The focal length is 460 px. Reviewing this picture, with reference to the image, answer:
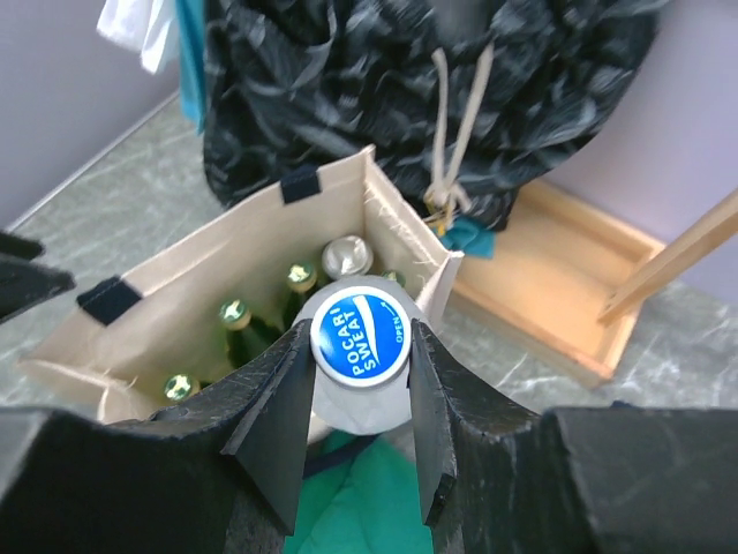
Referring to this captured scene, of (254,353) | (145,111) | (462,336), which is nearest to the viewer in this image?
(254,353)

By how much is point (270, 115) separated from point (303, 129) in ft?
0.116

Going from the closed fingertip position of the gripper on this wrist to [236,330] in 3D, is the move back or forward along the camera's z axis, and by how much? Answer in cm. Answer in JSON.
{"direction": "forward", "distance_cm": 29.2}

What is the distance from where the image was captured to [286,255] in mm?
494

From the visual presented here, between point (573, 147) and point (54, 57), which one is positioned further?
point (54, 57)

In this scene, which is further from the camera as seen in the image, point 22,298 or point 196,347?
point 196,347

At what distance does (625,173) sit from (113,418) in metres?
0.642

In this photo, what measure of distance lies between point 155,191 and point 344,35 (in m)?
0.459

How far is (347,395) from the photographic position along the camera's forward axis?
14.4 cm

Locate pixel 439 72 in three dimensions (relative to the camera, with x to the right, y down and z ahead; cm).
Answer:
(5.6, -18.1, 40.3)

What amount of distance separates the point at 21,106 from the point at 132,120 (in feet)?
0.603

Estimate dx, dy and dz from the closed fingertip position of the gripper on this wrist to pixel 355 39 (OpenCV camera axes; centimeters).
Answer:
(-1.4, -22.1, 24.0)

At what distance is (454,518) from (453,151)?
46.7 centimetres

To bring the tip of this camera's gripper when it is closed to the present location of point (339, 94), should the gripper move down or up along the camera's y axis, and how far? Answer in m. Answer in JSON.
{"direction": "up", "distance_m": 0.189}

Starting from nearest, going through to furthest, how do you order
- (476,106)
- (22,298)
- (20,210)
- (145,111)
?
(22,298)
(476,106)
(20,210)
(145,111)

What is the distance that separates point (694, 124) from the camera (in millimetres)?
511

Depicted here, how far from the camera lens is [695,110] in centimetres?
50.1

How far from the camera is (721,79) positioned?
1.528ft

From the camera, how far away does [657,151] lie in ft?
1.836

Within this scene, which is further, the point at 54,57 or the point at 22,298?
the point at 54,57

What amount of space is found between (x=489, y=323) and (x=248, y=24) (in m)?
0.446

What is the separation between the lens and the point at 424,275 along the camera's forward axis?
43.0 centimetres

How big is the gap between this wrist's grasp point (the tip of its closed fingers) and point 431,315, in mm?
343

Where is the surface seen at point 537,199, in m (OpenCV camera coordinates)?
(0.248, -0.117, 0.700)

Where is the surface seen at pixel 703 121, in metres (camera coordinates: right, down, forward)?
(0.367, -0.172, 0.504)

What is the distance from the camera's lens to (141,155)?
2.422 feet

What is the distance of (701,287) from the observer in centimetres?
67.0
